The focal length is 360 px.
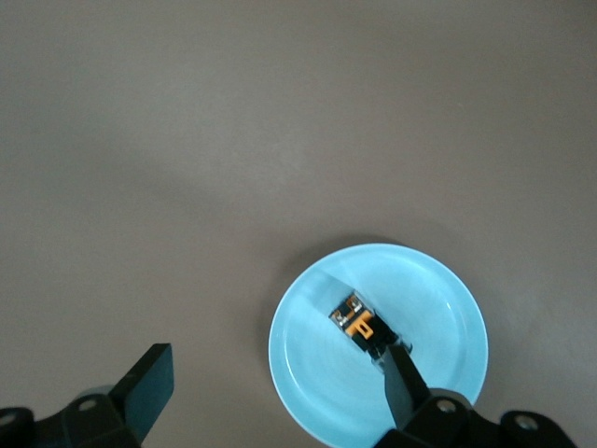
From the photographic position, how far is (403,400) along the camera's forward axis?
12.2cm

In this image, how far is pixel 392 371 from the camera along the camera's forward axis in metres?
0.14

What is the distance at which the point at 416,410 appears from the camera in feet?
0.36

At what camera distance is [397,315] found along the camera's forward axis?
1.036ft

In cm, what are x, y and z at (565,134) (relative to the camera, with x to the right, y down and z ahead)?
(22.7, -8.0, 30.8)

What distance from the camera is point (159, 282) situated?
0.33 meters

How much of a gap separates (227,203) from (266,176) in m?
0.04

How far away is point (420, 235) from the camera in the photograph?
0.32m

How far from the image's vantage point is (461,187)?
0.32 metres

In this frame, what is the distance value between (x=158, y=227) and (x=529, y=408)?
14.67 inches

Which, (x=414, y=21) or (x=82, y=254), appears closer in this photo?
(x=414, y=21)

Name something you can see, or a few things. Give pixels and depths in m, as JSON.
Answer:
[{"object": "blue plate", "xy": [439, 308], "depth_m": 0.312}]

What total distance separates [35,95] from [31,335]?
8.88 inches

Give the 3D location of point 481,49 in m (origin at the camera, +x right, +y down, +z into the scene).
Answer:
(0.156, -0.154, 0.309)

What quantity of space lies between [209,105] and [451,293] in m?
0.27

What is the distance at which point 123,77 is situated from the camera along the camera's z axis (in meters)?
0.33

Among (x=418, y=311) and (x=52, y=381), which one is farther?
(x=52, y=381)

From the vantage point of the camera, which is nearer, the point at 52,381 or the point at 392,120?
the point at 392,120
